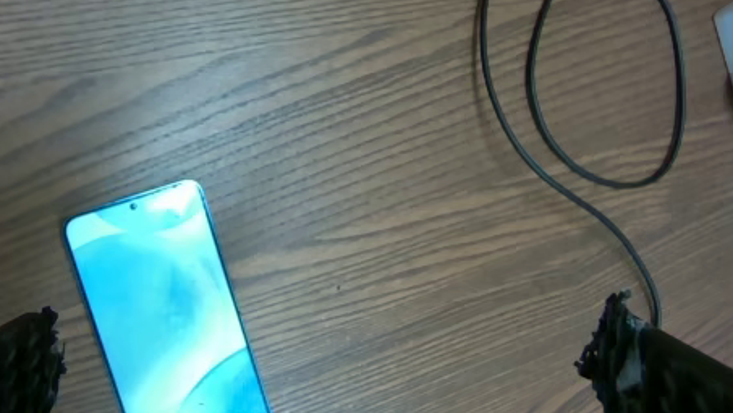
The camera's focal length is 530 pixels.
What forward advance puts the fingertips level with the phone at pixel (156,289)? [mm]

153 millimeters

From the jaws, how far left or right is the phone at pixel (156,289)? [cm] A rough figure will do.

left: 8 centimeters

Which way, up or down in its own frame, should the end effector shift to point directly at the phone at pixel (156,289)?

down

